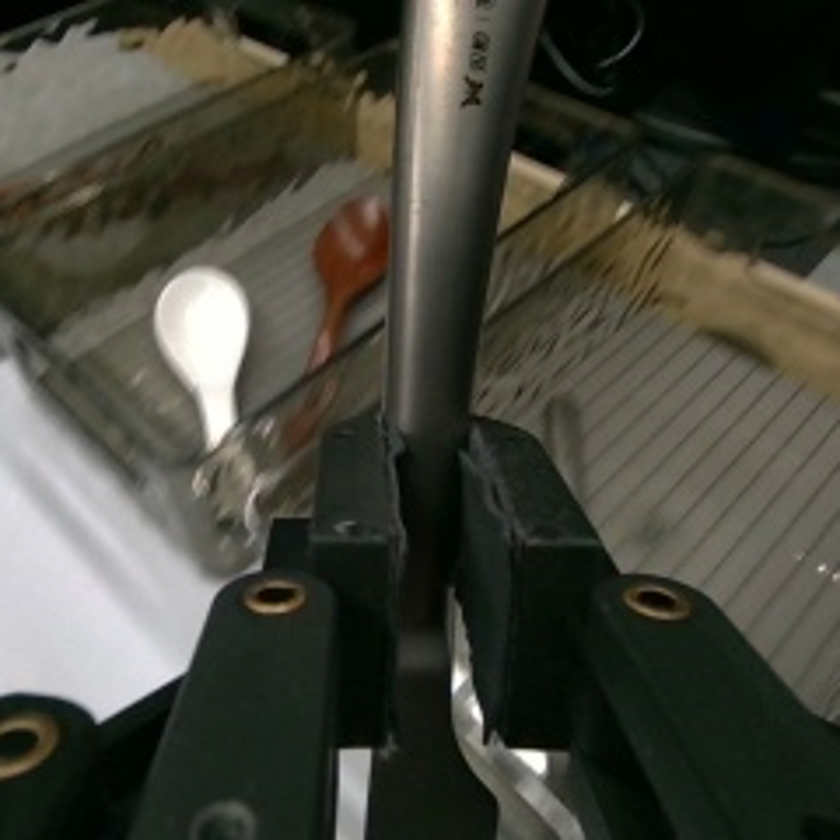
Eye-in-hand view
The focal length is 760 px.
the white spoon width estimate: 0.033 metres
